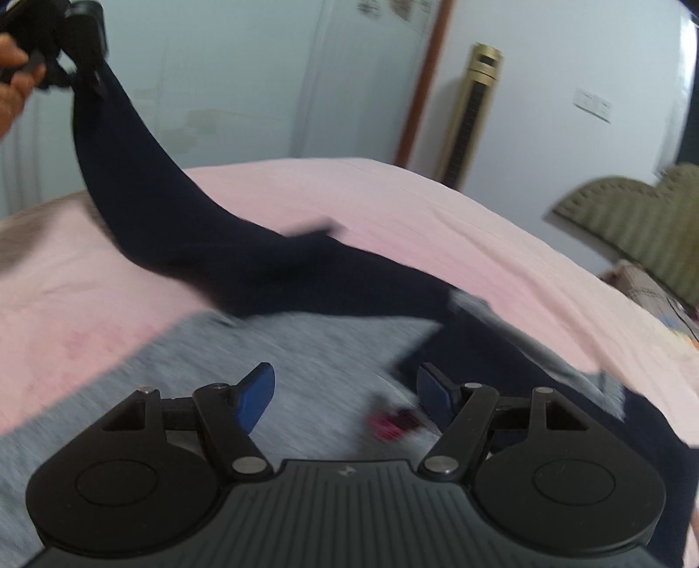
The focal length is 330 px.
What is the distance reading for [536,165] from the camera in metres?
1.212

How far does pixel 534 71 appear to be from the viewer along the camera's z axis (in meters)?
1.053

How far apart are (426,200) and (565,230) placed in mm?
1083

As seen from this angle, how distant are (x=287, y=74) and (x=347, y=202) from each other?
0.642 metres

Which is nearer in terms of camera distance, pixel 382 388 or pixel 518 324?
pixel 382 388

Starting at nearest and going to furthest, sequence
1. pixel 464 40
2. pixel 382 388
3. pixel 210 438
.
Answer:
1. pixel 210 438
2. pixel 382 388
3. pixel 464 40

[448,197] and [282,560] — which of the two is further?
[448,197]

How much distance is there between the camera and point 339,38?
2.728 feet

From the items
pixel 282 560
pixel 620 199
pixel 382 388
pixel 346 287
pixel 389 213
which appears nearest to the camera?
pixel 282 560

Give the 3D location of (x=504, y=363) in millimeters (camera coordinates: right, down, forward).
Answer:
(114, 55, 219)

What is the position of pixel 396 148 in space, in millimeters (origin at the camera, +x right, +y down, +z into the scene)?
(234, -750, 1582)

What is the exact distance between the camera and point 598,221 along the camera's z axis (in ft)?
3.553

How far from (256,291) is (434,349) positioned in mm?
134

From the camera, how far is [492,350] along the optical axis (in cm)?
22.9

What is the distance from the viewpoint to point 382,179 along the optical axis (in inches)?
22.78

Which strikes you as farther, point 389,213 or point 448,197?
point 448,197

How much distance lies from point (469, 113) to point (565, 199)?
561 mm

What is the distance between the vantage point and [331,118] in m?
1.044

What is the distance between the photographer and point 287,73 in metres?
0.771

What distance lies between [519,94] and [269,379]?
5.247ft

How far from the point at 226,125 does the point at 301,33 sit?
0.361 meters

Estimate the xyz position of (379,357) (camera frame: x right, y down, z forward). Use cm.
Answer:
(1.7, 4.3, 20.4)

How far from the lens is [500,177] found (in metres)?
1.336
